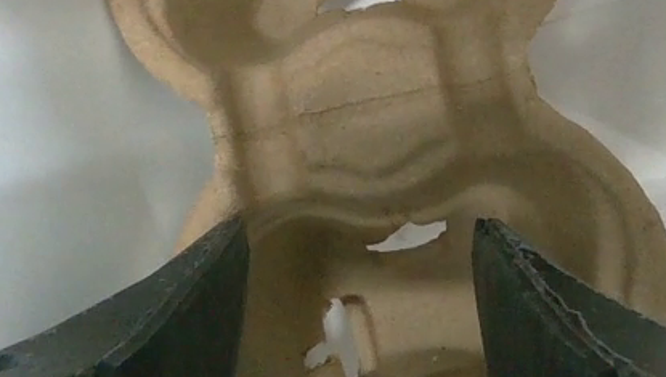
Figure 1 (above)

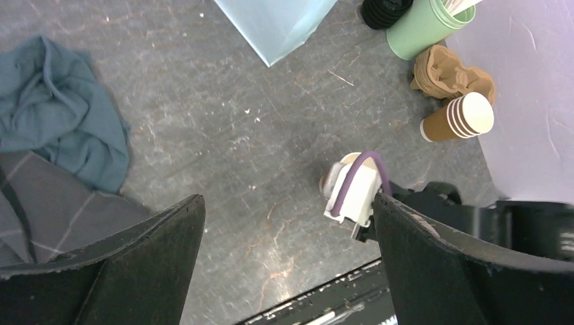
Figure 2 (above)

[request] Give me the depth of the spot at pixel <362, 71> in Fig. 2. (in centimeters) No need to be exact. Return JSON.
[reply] {"value_cm": 67}
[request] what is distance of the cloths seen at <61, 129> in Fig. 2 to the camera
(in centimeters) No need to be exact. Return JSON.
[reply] {"value_cm": 39}
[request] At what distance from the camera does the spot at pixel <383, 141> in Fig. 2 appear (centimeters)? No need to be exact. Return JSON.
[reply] {"value_cm": 66}
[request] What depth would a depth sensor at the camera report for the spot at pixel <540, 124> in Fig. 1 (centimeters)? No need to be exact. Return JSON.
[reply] {"value_cm": 14}
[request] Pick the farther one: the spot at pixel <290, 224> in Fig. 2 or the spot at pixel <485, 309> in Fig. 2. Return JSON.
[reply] {"value": "spot at pixel <290, 224> in Fig. 2"}
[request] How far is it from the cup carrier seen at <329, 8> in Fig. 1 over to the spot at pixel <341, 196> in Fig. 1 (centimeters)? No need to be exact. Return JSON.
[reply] {"value_cm": 4}
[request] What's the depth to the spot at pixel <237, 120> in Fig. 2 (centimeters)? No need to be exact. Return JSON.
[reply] {"value_cm": 54}
